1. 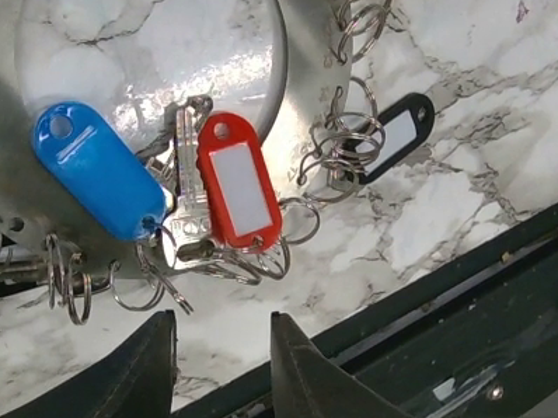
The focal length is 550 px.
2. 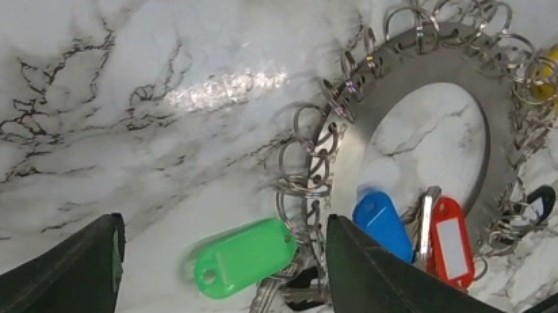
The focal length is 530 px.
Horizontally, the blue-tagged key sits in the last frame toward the right.
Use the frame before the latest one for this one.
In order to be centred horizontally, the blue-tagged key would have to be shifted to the right.
